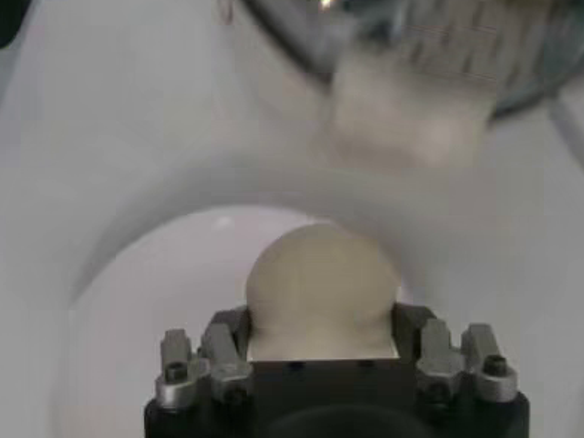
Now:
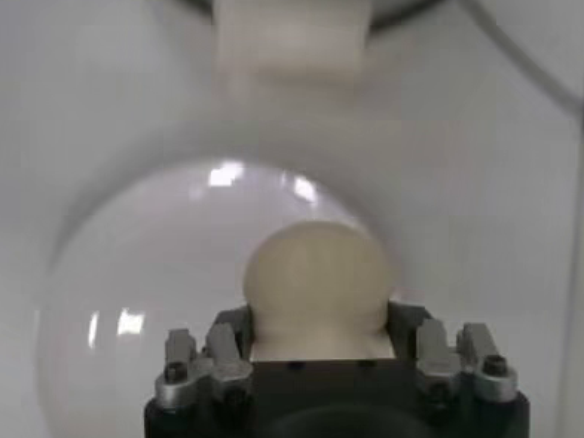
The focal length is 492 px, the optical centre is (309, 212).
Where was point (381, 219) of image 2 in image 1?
[420, 285]
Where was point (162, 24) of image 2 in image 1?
[233, 50]
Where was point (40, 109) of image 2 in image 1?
[92, 117]
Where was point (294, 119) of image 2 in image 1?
[351, 170]
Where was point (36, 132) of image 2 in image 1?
[84, 142]
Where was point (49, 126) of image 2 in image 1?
[99, 138]
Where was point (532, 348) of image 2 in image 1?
[546, 436]
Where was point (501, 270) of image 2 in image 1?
[528, 354]
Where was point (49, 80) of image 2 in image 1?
[106, 89]
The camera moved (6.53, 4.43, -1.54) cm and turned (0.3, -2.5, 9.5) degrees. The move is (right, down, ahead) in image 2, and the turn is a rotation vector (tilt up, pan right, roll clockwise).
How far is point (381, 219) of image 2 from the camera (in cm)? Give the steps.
Same point in image 1: (420, 285)
Lens distortion: small
With the camera's turn undone = (420, 285) rotated by (-0.3, 2.5, -9.5) degrees = (454, 267)
Shift in x = 454 - 381 = 73 px
Pixels from centre = 454 - 309 = 145 px
Depth = (focal length * move right - pixels from centre * move ahead) / shift = (492 * 6.53 - 145 * (-1.54)) / 73 = (3212.76 - (-223.3)) / 73 = 3436.06 / 73 = 47.1 cm
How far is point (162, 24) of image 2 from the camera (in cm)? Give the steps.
Same point in image 1: (233, 50)
Lens distortion: small
With the camera's turn undone = (233, 50) rotated by (-0.3, 2.5, -9.5) degrees = (230, 67)
Shift in x = 230 - 162 = 68 px
Pixels from centre = 230 - 309 = -79 px
Depth = (focal length * move right - pixels from centre * move ahead) / shift = (492 * 6.53 - (-79) * (-1.54)) / 68 = (3212.76 - 121.66) / 68 = 3091.1 / 68 = 45.5 cm
